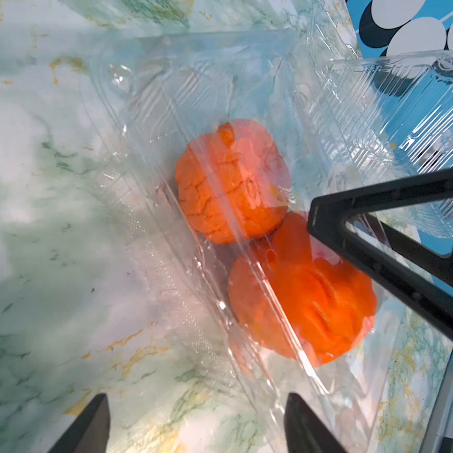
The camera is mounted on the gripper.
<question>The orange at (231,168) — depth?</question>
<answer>Depth: 0.142 m.</answer>
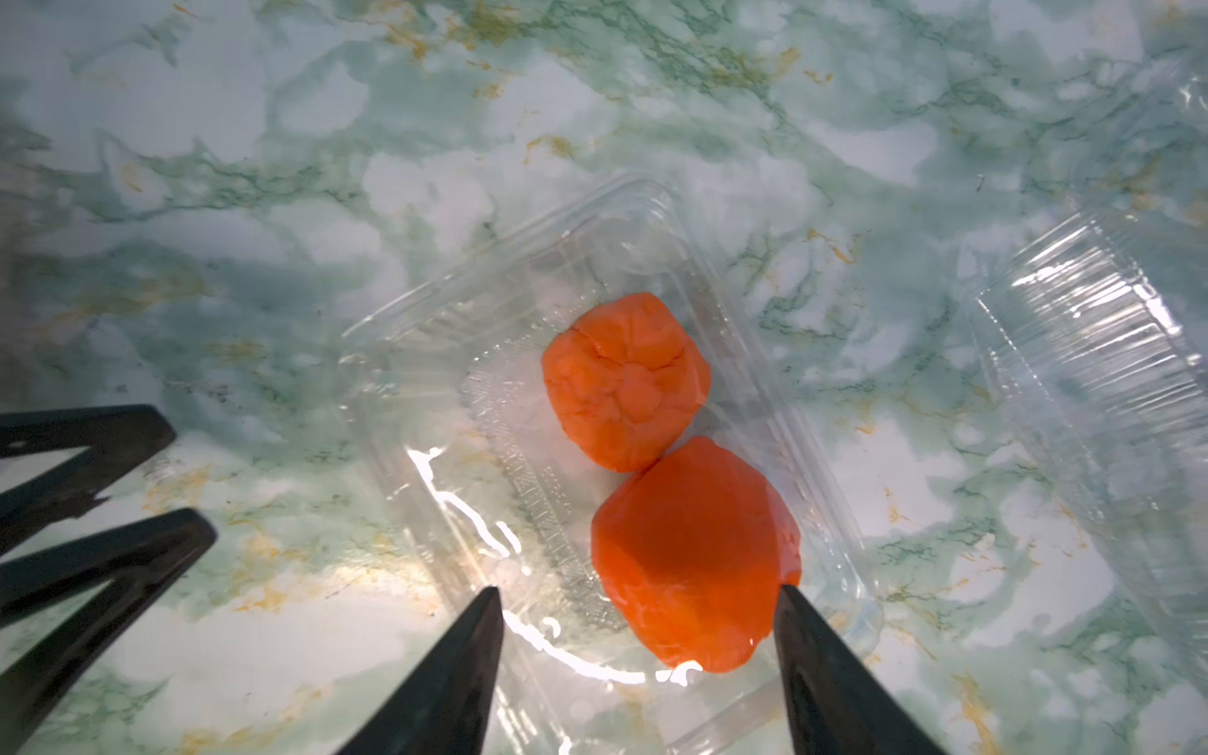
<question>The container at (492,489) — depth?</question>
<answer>Depth: 0.199 m.</answer>
